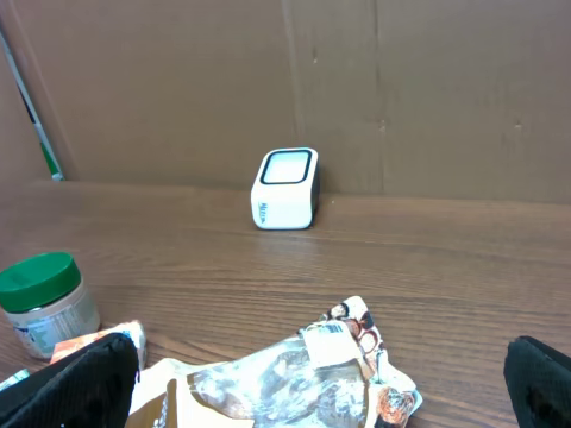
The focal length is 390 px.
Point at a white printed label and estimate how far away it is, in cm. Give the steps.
Pixel: (331, 344)
Edge pixels: (307, 351), (351, 337)
Size in the image = sqrt((351 - 307)^2 + (351 - 337)^2) = 46 px
True size ≈ 3.7 cm
Distance = focal length * true size / size in the image = 390 * 3.7 / 46 = 31.4 cm
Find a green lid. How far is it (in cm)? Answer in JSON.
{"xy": [43, 278], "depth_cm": 34.4}
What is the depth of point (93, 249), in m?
0.58
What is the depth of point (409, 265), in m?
0.45
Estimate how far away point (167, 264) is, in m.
0.51
